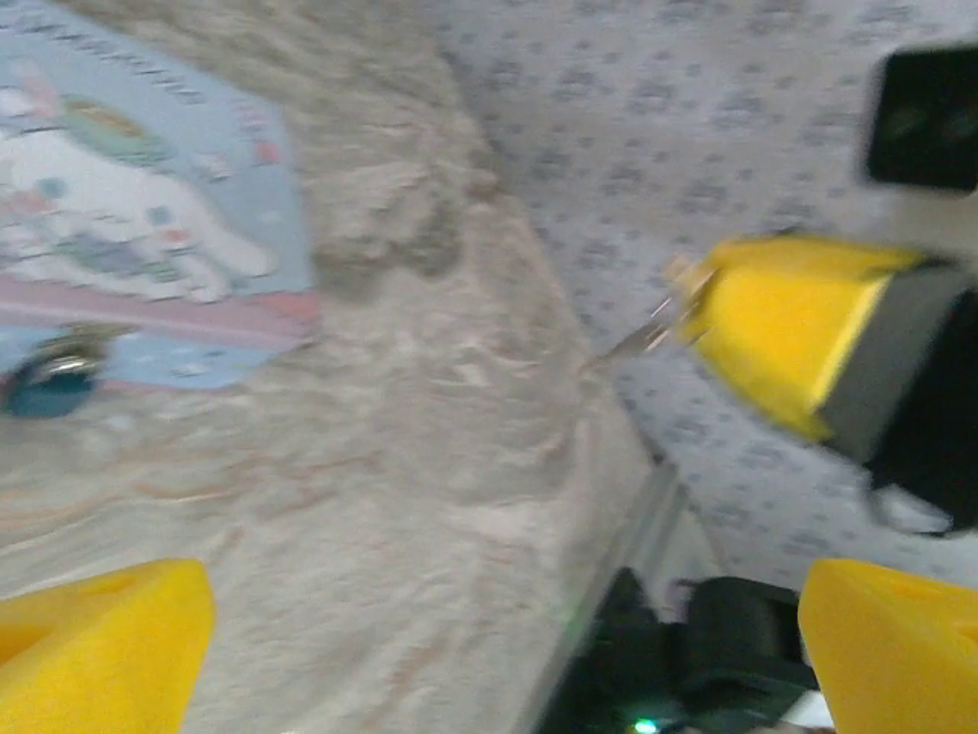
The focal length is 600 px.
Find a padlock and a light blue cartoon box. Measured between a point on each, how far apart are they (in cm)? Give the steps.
Padlock: pixel (46, 390), depth ≈ 22.1 cm
Light blue cartoon box: pixel (138, 230), depth ≈ 21.7 cm
Gap in the image plane ≈ 6.9 cm
Depth gap = 22.1 − 21.7 = 0.4 cm
Distance = √(gap in the image plane² + depth gap²) = √(6.9² + 0.4²) = 6.9 cm
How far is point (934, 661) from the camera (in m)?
0.066
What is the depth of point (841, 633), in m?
0.083
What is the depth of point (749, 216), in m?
0.613
